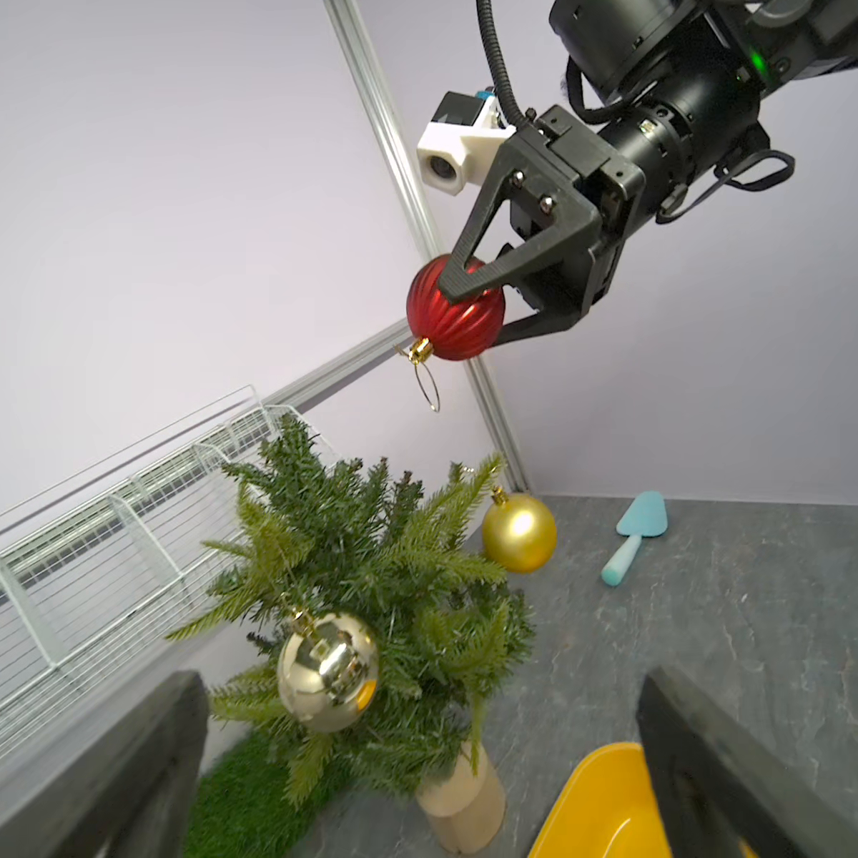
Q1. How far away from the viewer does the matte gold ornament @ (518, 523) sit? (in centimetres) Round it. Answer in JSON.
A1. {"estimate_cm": 36}

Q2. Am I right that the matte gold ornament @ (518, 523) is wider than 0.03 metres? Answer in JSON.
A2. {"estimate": true}

